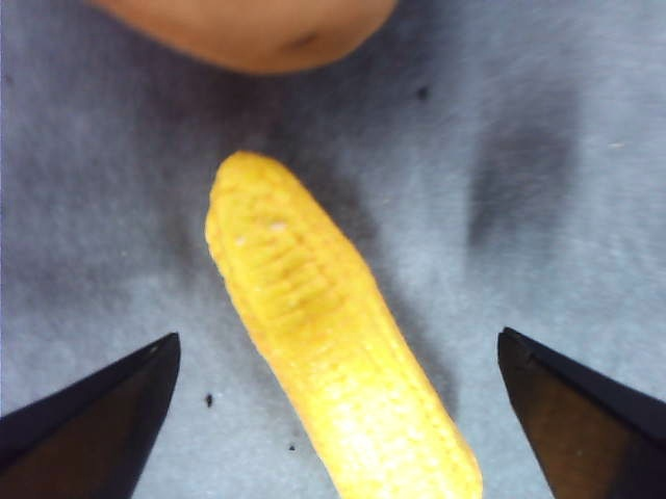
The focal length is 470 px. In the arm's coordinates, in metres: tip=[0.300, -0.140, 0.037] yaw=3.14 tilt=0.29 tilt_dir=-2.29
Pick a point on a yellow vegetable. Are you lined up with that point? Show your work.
Yellow vegetable: pixel (334, 352)
Going straight down, the gripper lands at: (340, 345)
Error right in the image ≈ -0.003 m
Error up in the image ≈ 0.001 m
Image right, in the arm's axes = (cos(yaw), sin(yaw)) = (cos(3.14), sin(3.14)) = (-1.000, 0.002)
Image up, in the arm's axes = (-sin(yaw), cos(yaw)) = (-0.002, -1.000)
Move = error right * image right + error up * image up = -0.003 * (-1.000, 0.002) + 0.001 * (-0.002, -1.000) = (0.003, -0.001) m
Target = tip + move = (0.300, -0.140) + (0.003, -0.001) = (0.303, -0.141) m
Length of the move = sqrt(0.003^2 + (-0.001)^2) = 0.003 m
Lined up (within 0.02 m)? 0.003 < 0.02, so yes
